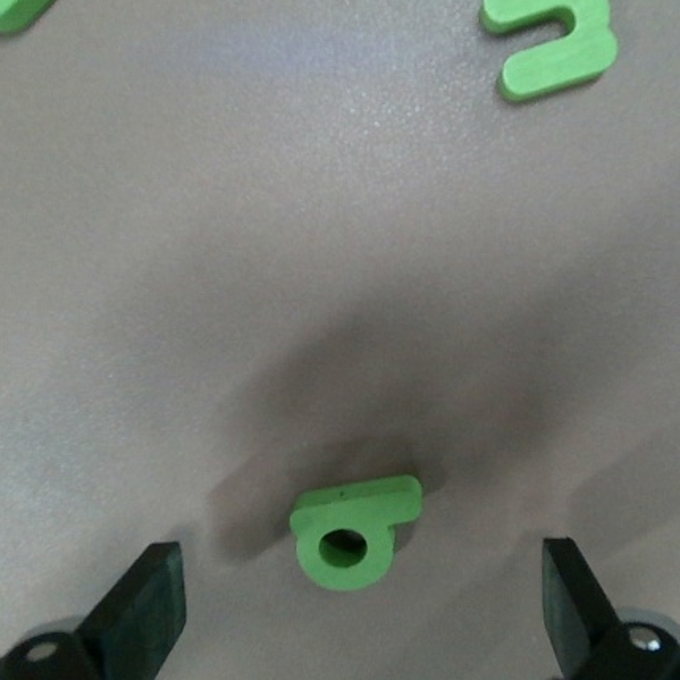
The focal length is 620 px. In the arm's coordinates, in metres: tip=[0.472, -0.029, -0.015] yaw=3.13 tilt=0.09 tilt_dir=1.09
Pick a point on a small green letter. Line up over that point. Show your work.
Small green letter: at (547, 49)
Where the gripper would land: (363, 550)
Offset right in the picture ≈ 0.042 m
Offset up in the picture ≈ 0.122 m
Picture right, in the arm's axes = (cos(yaw), sin(yaw)) = (cos(3.13), sin(3.13)) = (-1.000, 0.012)
Picture up, in the arm's axes = (-sin(yaw), cos(yaw)) = (-0.012, -1.000)
Move = offset right · picture right + offset up · picture up = 0.042 · (-1.000, 0.012) + 0.122 · (-0.012, -1.000) = (-0.043, -0.121) m
New position = tip + move = (0.472, -0.029) + (-0.043, -0.121) = (0.429, -0.150) m
Distance to move = √((-0.043)² + (-0.121)²) = 0.128 m
Lined up before moving (within 0.02 m)? 0.128 ≥ 0.02, so no
